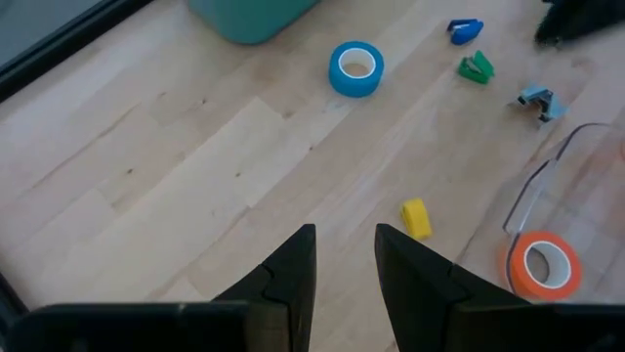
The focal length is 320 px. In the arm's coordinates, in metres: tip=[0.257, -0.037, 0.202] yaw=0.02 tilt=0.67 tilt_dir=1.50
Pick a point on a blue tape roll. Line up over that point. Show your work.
Blue tape roll: pixel (354, 52)
Spot straight below the gripper: (310, 266)
Error right in the image ≈ 0.050 m
Error up in the image ≈ 0.241 m
Image right, in the arm's axes = (cos(yaw), sin(yaw)) = (cos(0.02), sin(0.02)) = (1.000, 0.020)
Image up, in the arm's axes = (-sin(yaw), cos(yaw)) = (-0.020, 1.000)
Move = error right × image right + error up × image up = 0.050 × (1.000, 0.020) + 0.241 × (-0.020, 1.000) = (0.045, 0.242) m
New position = tip + move = (0.257, -0.037) + (0.045, 0.242) = (0.302, 0.205) m
Length of the move = √(0.045² + 0.242²) = 0.246 m
Lined up already (within 0.02 m)? 0.246 ≥ 0.02, so no
